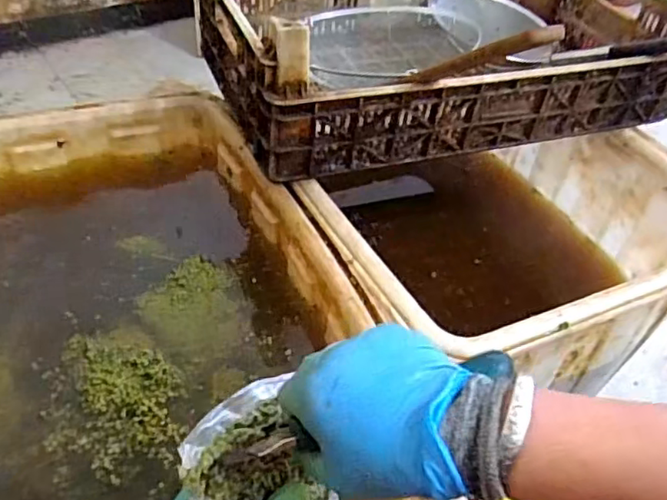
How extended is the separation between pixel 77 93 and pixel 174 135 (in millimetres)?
977

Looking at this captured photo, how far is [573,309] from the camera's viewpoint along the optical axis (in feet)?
2.168

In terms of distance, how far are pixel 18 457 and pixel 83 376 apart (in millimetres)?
95

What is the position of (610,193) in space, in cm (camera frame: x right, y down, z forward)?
(44.7, -9.2, 99.0)

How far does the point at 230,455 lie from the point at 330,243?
1.261 feet

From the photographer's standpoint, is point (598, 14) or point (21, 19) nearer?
point (598, 14)

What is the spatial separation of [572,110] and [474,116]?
0.164 meters

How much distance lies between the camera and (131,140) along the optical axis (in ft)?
2.936

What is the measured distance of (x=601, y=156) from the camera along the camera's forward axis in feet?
3.255

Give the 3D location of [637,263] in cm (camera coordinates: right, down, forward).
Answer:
(47.6, 2.2, 96.1)

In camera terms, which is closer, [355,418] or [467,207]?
[355,418]

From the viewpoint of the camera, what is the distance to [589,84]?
2.781 feet

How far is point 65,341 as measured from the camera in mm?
658

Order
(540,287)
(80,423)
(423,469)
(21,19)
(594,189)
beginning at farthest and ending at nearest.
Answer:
(21,19)
(540,287)
(594,189)
(80,423)
(423,469)

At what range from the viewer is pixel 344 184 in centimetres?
132.2

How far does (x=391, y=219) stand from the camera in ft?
4.355

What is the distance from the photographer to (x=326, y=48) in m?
1.023

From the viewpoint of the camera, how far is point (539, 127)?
874 mm

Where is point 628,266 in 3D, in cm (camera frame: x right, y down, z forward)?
(47.0, 2.7, 97.7)

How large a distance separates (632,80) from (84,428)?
2.735ft

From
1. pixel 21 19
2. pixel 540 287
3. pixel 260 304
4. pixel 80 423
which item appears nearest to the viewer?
pixel 80 423

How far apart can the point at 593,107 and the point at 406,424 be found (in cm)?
74.2

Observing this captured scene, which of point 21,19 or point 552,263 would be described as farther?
point 21,19
